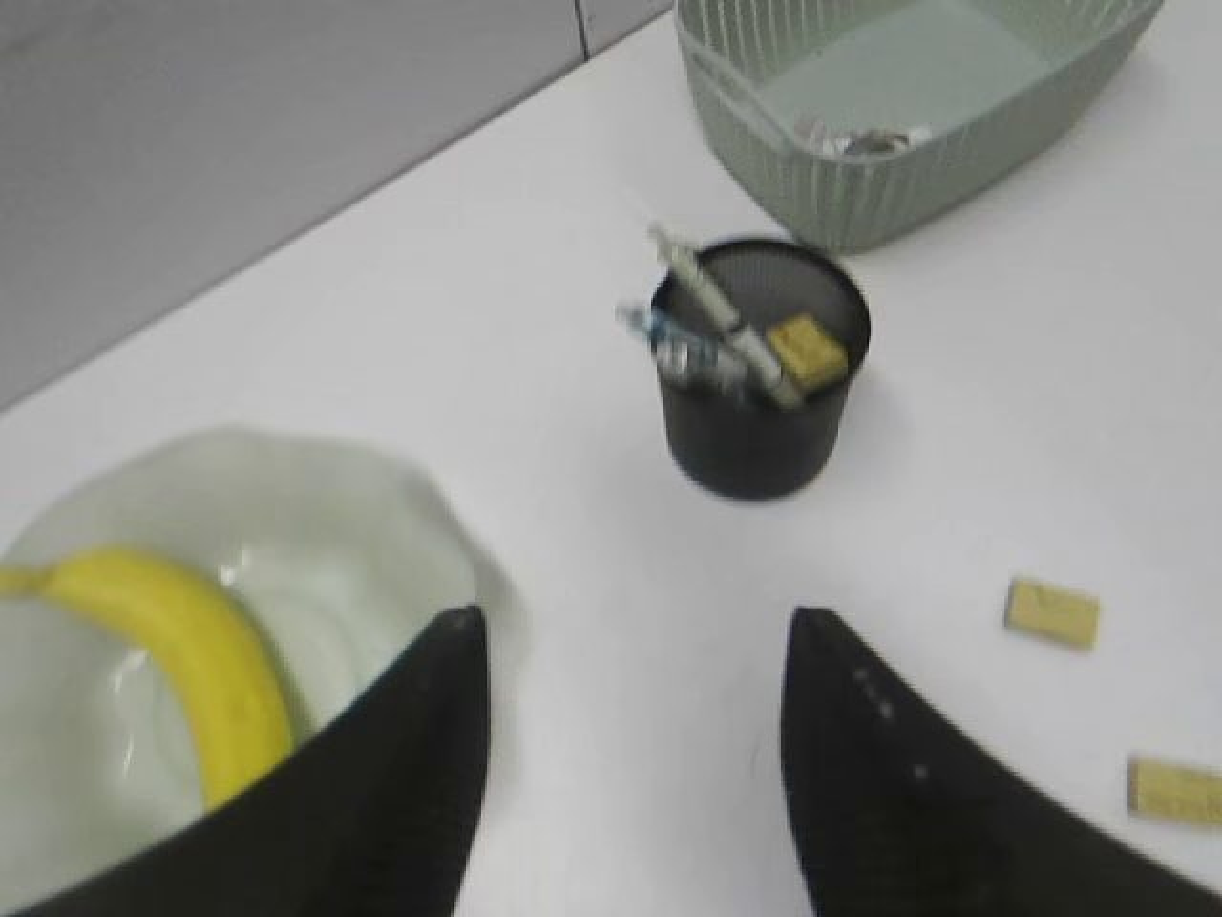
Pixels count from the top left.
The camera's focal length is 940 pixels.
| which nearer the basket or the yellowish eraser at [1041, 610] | the yellowish eraser |
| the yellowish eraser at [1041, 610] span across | 0.8 inches |
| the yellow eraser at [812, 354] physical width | 0.9 inches |
